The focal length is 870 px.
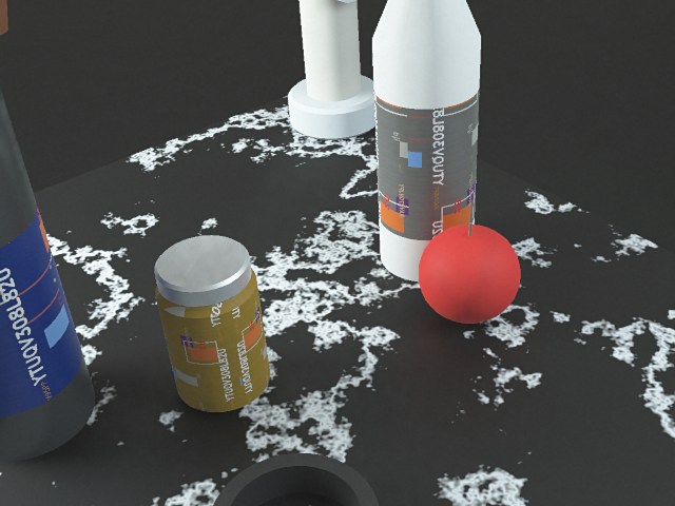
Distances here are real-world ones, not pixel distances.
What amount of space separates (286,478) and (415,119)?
258 millimetres

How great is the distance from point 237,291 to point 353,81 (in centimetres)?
40.6

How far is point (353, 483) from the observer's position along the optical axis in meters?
0.495

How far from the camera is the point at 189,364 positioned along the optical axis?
55.1cm

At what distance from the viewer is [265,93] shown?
2.485 meters

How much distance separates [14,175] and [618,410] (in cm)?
39.7

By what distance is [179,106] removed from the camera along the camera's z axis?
244.5 cm

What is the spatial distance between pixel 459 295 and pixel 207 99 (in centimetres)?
198.4

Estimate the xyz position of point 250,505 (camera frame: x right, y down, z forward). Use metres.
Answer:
(-0.051, 0.148, 0.509)

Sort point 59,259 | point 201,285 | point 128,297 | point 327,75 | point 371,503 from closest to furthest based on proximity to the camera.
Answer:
point 371,503, point 201,285, point 128,297, point 59,259, point 327,75

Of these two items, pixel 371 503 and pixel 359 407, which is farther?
pixel 359 407

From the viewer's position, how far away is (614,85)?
2.386m

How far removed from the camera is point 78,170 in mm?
2179

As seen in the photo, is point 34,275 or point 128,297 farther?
point 128,297

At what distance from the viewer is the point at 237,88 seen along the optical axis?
2526 mm

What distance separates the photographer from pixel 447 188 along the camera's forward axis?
2.085ft

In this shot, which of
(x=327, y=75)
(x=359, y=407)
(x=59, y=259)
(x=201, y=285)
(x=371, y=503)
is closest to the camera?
(x=371, y=503)

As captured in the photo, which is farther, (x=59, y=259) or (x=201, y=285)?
(x=59, y=259)

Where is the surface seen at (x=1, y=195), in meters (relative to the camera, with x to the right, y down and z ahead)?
(-0.182, -0.031, 0.469)

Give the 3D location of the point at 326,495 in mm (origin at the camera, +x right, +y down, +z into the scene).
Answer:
(-7, 145, 518)

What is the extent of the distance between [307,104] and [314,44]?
62 millimetres

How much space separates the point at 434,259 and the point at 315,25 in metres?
0.330

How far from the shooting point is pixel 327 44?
0.845m
